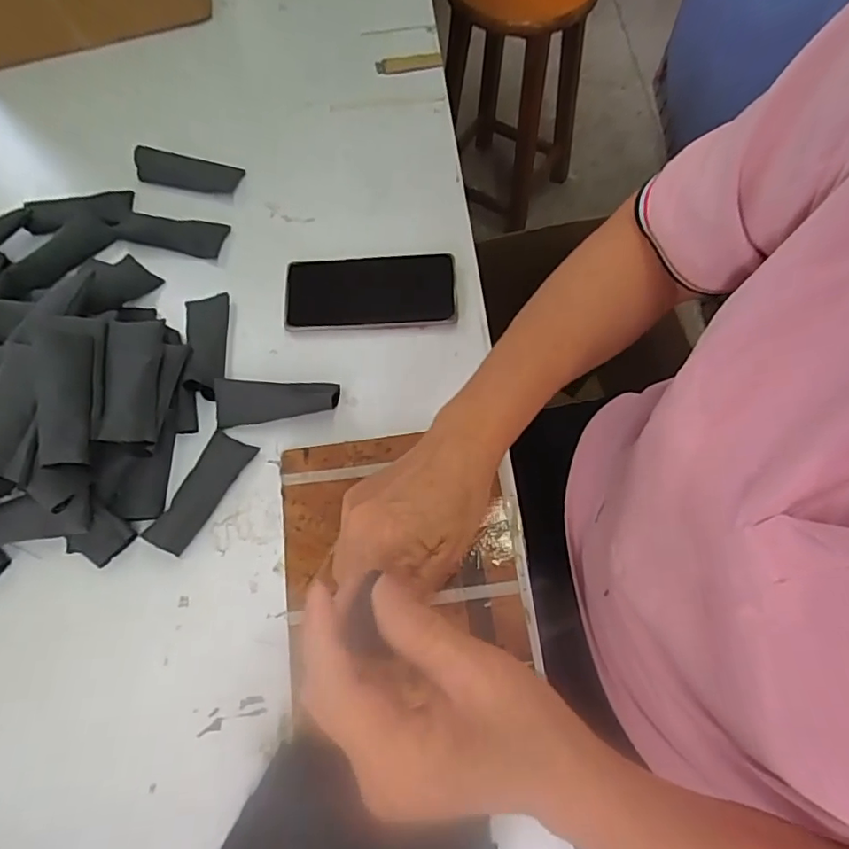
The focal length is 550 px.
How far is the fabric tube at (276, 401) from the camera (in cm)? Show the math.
Edge pixels: (216, 405), (340, 395)
Physical size across the view ≈ 10.8 cm
Apparent size = sqrt((340 - 216)^2 + (405 - 395)^2) = 124 px
Depth = focal length * physical size / apparent size = 550 * 10.8 / 124 = 47.9 cm
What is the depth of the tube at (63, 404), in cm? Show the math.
Edge pixels: (63, 330), (63, 464)
Physical size across the view ≈ 9.8 cm
Apparent size = 464 - 330 = 134 px
Depth = focal length * physical size / apparent size = 550 * 9.8 / 134 = 40.2 cm
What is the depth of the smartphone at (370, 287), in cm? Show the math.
Edge pixels: (285, 297), (454, 288)
Physical size across the view ≈ 16.0 cm
Apparent size = sqrt((454 - 285)^2 + (297 - 288)^2) = 169 px
Depth = focal length * physical size / apparent size = 550 * 16.0 / 169 = 52.1 cm
